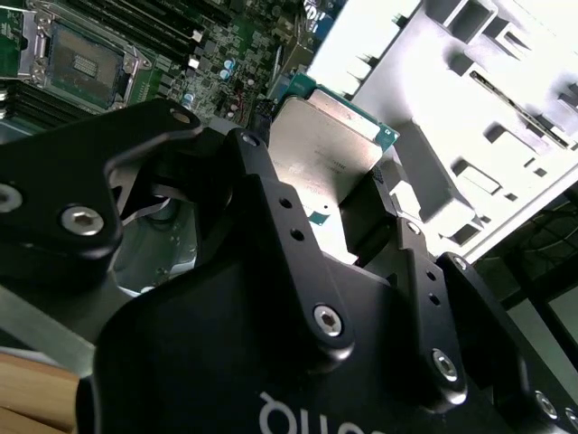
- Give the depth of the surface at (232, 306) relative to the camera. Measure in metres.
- approx. 0.070m
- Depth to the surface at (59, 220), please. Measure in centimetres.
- approx. 6.2cm
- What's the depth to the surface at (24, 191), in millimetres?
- approx. 63mm
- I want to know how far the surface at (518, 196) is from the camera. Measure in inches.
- approx. 16.7in
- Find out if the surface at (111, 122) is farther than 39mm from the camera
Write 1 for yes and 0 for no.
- 1
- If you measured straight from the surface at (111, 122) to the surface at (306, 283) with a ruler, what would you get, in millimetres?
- approx. 63mm
